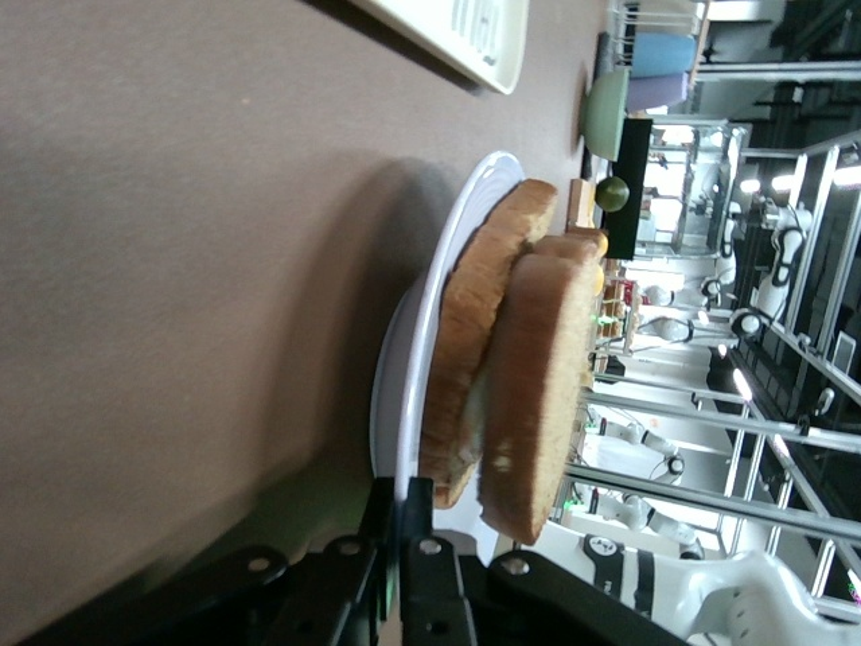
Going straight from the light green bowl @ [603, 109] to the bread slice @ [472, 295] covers seven hundred eleven millimetres.
